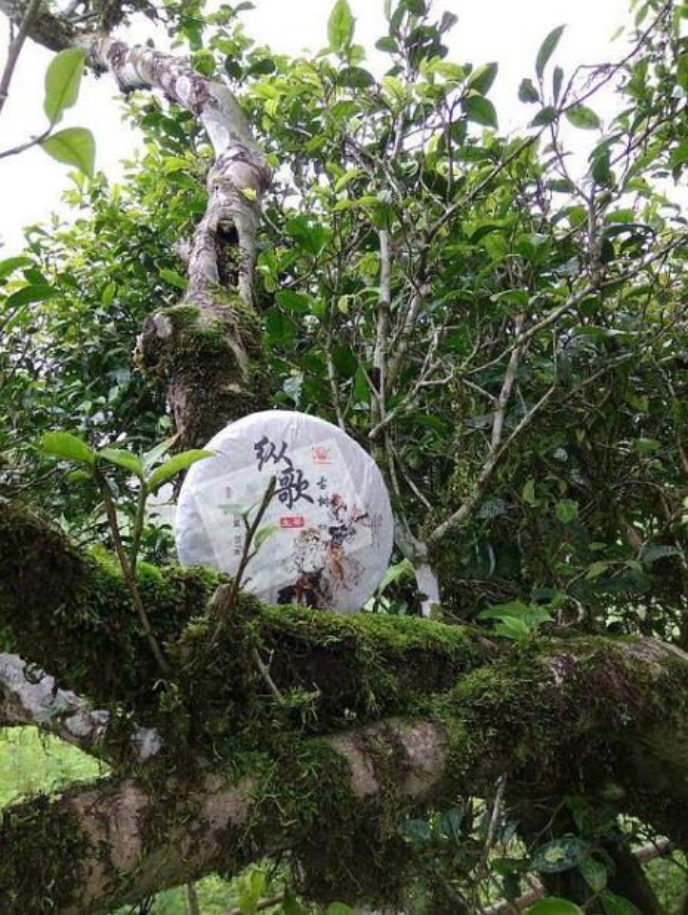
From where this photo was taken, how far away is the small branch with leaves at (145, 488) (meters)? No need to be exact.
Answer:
0.79 m
